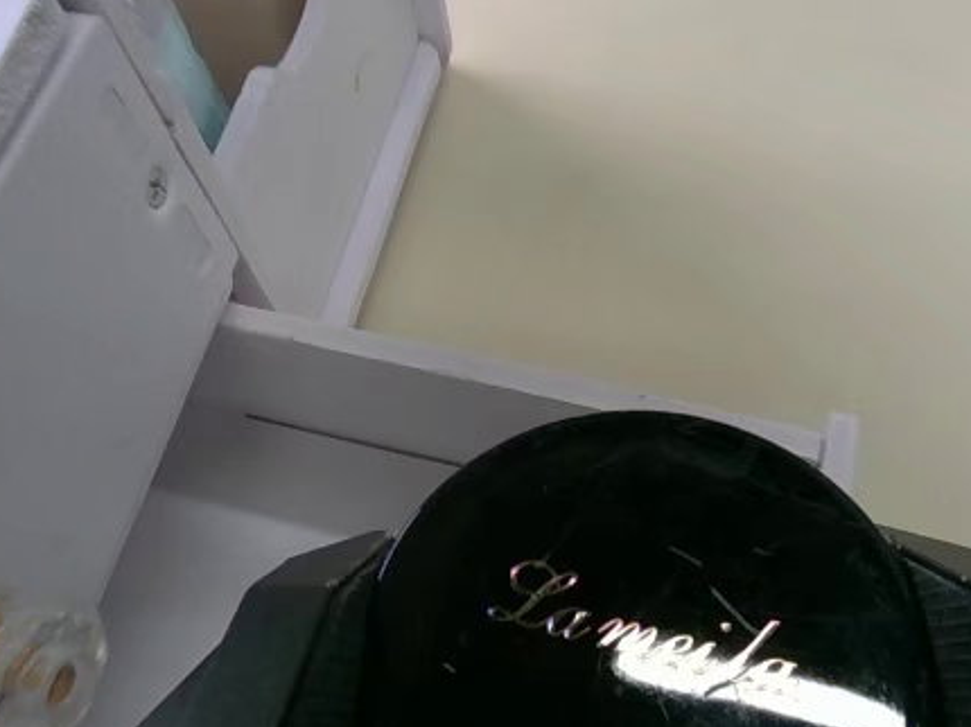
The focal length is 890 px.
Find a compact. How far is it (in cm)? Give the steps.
Pixel: (646, 682)
Endpoints: (369, 694), (924, 694)
Size in the image = 924 - 369 = 555 px
Actual size: about 4.7 cm
Depth = focal length * actual size / size in the image = 890 * 4.7 / 555 = 7.5 cm
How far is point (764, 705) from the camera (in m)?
0.073
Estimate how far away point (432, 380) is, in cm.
14.6
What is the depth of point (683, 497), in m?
0.083
